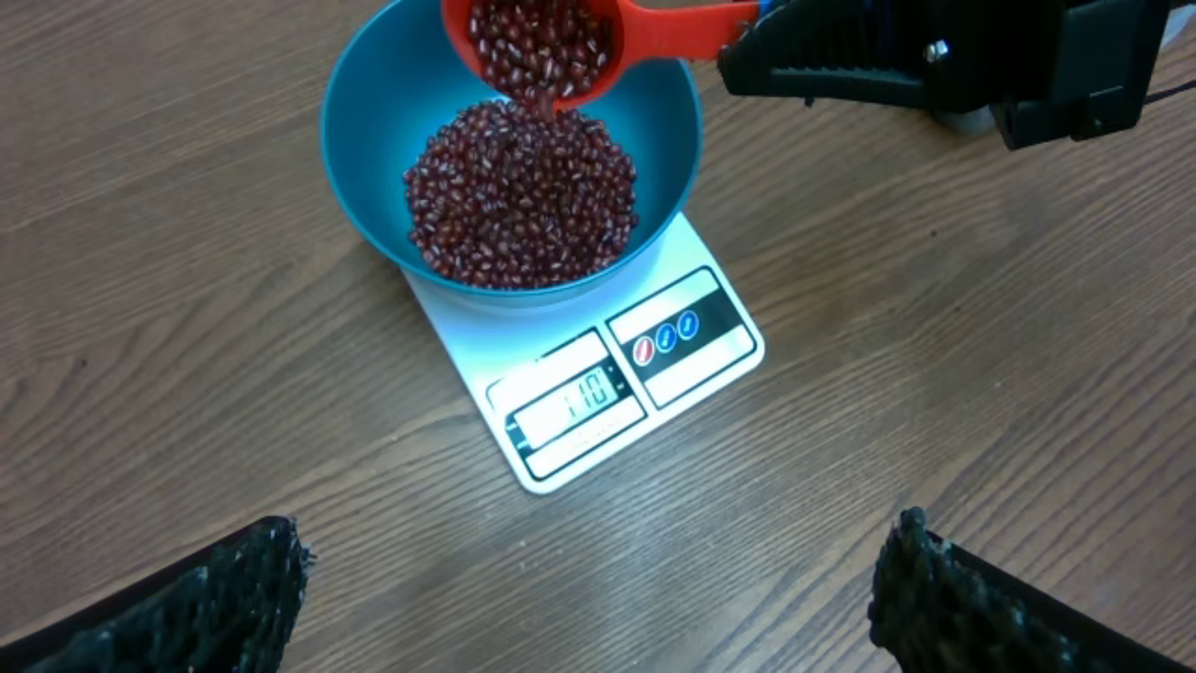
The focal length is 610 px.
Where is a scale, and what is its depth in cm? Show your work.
Location: (587, 367)
Edge pixels: (470, 389), (711, 254)
Size in pixels = sqrt((711 - 470)**2 + (389 - 254)**2) = 276 px
Actual size ~ 15.1 cm
Depth = focal length * actual size / size in pixels = 610 * 15.1 / 276 = 33.4 cm
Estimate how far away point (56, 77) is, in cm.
37.6
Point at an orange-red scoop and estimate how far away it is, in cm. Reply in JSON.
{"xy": [658, 34], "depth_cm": 19.6}
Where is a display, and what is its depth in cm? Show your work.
Location: (557, 412)
Edge pixels: (524, 431), (609, 381)
Size in pixels = sqrt((609 - 524)**2 + (431 - 381)**2) = 99 px
Actual size ~ 5.1 cm
Depth = focal length * actual size / size in pixels = 610 * 5.1 / 99 = 31.4 cm
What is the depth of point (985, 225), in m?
0.383
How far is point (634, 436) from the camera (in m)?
0.318
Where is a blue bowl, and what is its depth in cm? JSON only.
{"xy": [400, 85], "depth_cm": 30.4}
